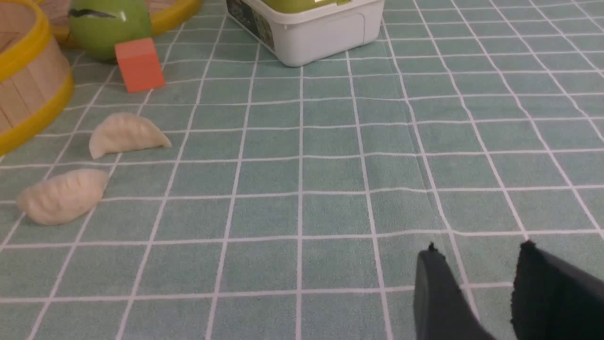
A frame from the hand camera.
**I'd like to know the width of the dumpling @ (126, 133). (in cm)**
3.0

